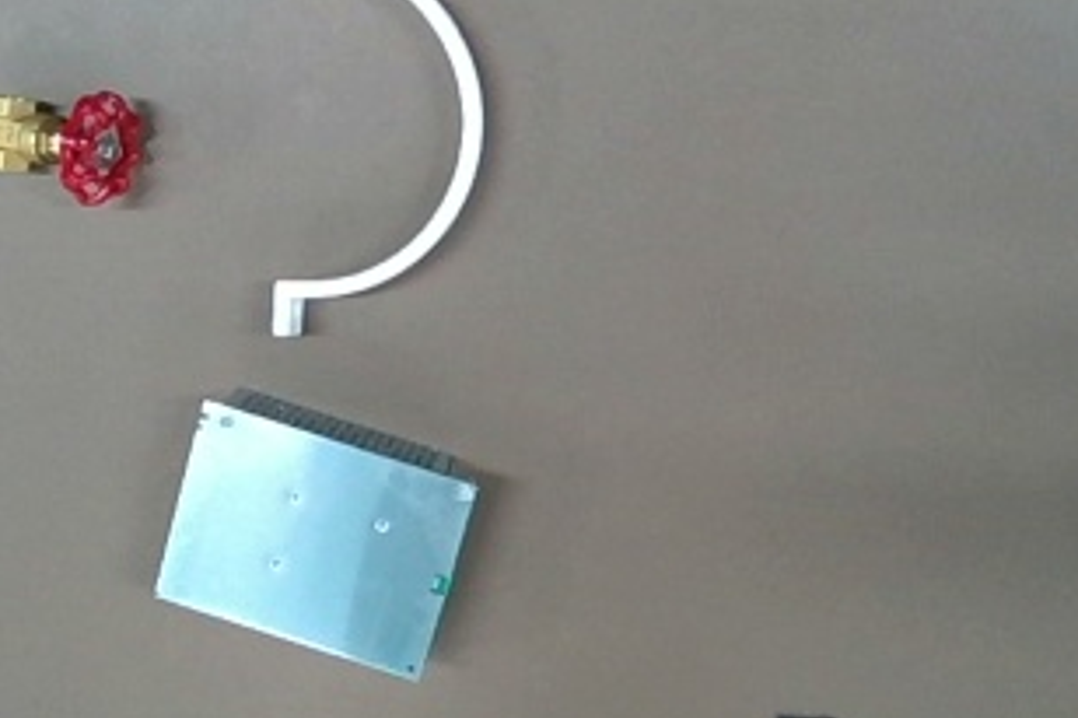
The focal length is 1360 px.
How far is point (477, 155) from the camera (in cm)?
62.4
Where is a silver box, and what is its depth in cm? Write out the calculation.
Location: (316, 523)
Edges: (184, 487), (453, 574)
Size in the image = √((453 − 184)² + (574 − 487)²) = 283 px
Physical size ≈ 13.0 cm
Distance = focal length × physical size ÷ size in the image = 1360 × 13.0 ÷ 283 = 62.5 cm
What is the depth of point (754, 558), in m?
0.63
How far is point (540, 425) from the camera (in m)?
0.64
